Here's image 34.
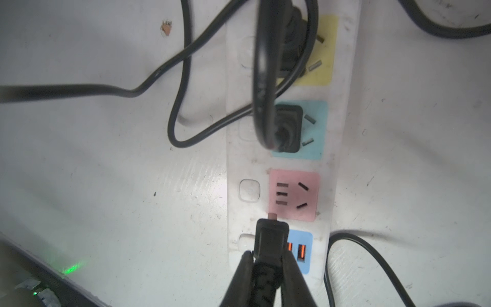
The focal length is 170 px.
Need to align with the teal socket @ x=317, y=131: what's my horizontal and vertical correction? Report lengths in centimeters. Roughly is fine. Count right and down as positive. (4, -5)
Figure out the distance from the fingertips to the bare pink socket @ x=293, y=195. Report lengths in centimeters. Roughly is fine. 5
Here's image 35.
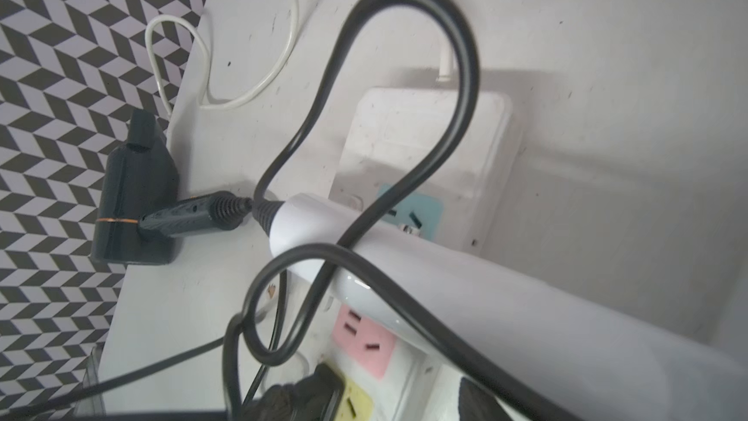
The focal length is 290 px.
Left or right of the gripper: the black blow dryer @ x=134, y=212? left
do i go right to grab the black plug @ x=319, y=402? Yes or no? no
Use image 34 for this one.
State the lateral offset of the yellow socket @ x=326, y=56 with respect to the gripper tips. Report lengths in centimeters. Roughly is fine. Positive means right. 4
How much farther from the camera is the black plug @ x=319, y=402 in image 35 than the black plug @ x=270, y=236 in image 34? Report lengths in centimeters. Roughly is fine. 4
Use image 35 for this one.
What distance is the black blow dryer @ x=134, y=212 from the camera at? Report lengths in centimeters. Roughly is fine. 29
